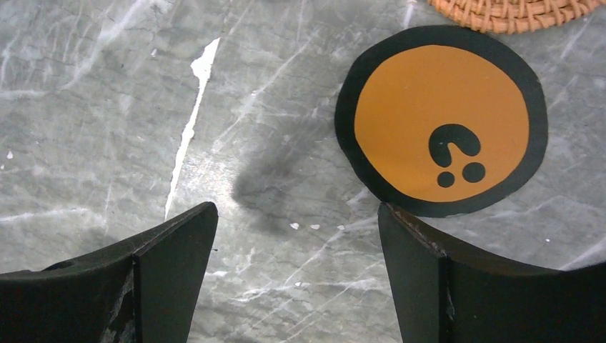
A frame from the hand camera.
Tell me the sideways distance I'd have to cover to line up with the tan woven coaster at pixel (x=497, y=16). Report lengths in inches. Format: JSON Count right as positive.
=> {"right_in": 3.2}
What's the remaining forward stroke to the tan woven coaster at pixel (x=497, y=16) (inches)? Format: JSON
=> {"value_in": 1.7}
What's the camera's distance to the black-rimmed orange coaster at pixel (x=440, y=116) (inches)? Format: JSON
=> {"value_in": 5.3}
